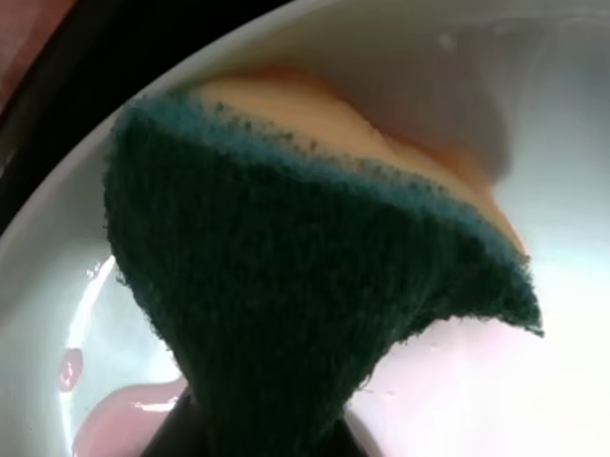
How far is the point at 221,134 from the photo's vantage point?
62 mm

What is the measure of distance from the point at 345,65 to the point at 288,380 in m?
0.047

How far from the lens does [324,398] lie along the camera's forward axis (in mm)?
67

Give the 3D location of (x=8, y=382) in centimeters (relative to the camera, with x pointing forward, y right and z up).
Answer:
(9.8, -5.8, -3.0)

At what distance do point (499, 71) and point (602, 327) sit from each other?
56 mm

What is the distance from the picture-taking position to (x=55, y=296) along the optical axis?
3.61 inches

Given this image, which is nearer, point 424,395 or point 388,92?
point 388,92

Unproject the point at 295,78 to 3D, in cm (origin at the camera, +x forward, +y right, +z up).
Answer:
(7.8, -0.2, 2.3)

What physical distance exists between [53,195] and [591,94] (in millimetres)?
86

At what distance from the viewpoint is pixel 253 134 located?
0.063 m

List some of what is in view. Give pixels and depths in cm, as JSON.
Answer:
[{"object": "scratchy green-and-yellow sponge", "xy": [298, 269], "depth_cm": 6.1}]

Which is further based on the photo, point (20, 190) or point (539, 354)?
point (539, 354)

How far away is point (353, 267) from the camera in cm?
6.2

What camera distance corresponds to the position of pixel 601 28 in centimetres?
7.8

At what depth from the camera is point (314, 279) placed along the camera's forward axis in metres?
0.062

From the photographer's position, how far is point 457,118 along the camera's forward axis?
8.5cm

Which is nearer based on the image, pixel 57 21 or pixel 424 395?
pixel 57 21
